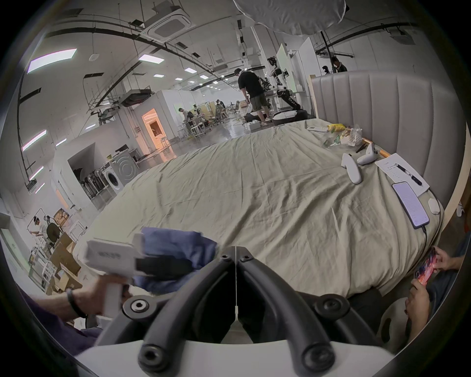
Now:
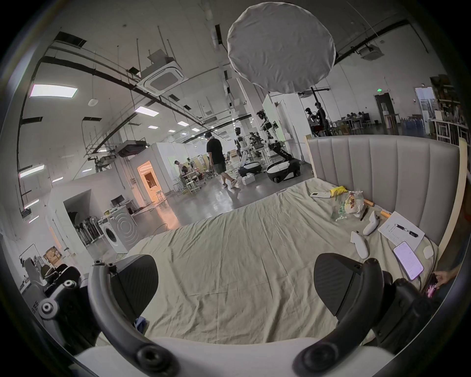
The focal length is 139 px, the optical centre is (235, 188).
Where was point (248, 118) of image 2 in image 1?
[262, 69]
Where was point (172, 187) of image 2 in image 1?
[176, 133]
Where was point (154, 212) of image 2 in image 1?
[158, 158]
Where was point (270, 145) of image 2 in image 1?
[279, 92]
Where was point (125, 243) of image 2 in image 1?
[125, 182]
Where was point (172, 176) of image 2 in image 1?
[177, 122]
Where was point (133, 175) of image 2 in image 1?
[137, 123]
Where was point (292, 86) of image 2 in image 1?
[299, 28]
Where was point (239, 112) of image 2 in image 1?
[252, 62]
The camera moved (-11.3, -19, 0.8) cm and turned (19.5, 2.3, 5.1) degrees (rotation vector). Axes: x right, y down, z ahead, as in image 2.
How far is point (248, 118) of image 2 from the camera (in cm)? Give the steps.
In image 1: (262, 69)
Lens distortion: too large to triangulate
Depth ~ 664.8 cm
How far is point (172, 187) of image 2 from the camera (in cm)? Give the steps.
In image 1: (176, 133)
Lens distortion: too large to triangulate
Depth ~ 681.4 cm
